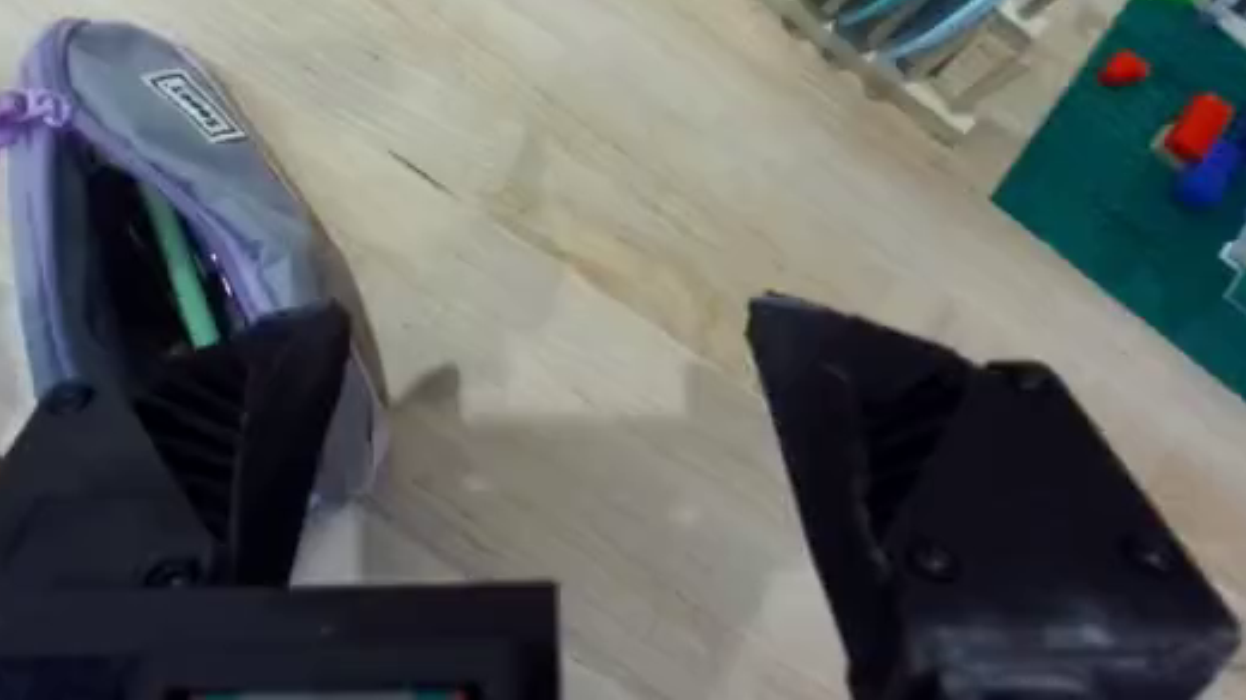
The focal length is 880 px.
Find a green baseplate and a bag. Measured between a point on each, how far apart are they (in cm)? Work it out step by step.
Green baseplate: at (1089, 183), depth: about 43.2 cm
Bag: at (166, 240), depth: about 34.1 cm
Difference in the image plane: about 41.6 cm
Depth difference = 43.2 - 34.1 = 9.1 cm
Straight-line distance = sqrt(difference in the image plane^2 + depth difference^2) = sqrt(41.6^2 + 9.1^2) = 42.6 cm
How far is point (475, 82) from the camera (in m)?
0.415
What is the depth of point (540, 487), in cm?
38.2
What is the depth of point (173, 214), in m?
0.345
